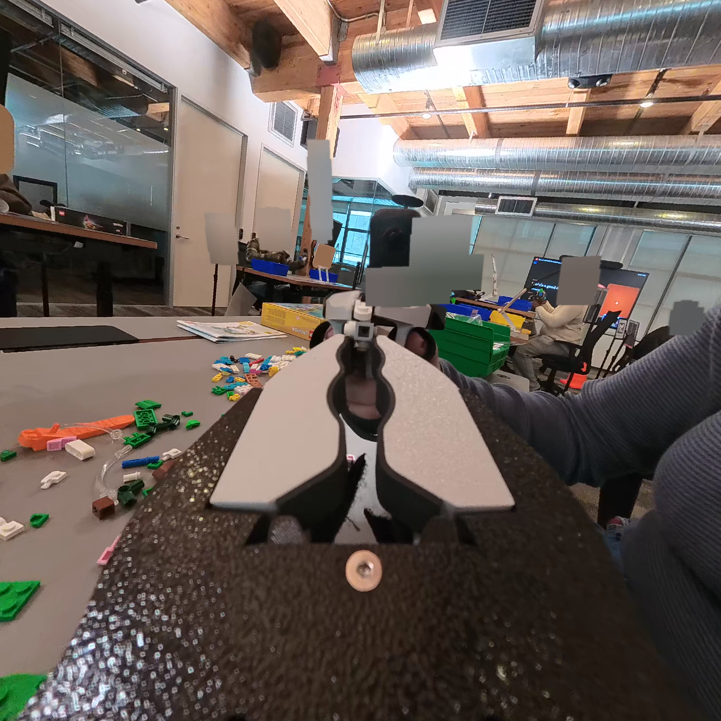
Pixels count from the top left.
foreground pick, the point at 492,507 vs the grey table located at 97,374 = point at 492,507
est. distance the point at 240,138 to the yellow box located at 292,320 (m) = 4.637
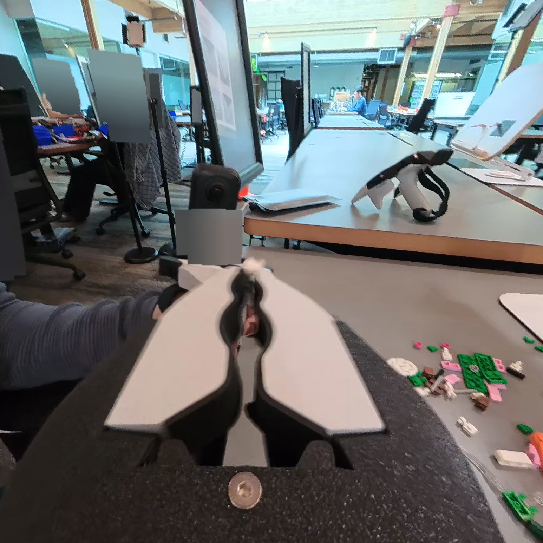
foreground pick, the point at 486,198 vs the point at 99,241 = point at 486,198
est. distance the point at 350,371 to the point at 486,198 (m) = 0.835
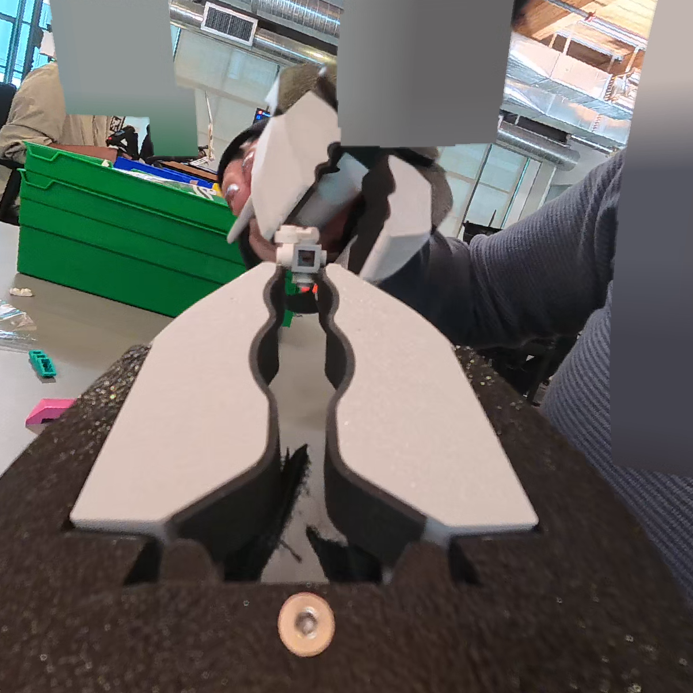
foreground pick, the point at 366,317 vs the point at 490,479 = point at 490,479
est. distance the point at 490,479 to the point at 129,360 (m) = 0.068
